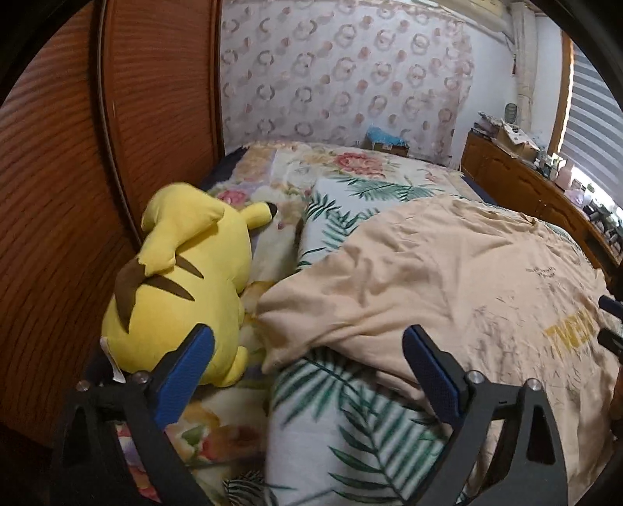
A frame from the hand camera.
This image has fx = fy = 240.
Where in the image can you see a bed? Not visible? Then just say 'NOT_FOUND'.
(343, 440)

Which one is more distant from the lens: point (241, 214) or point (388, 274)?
The farther one is point (241, 214).

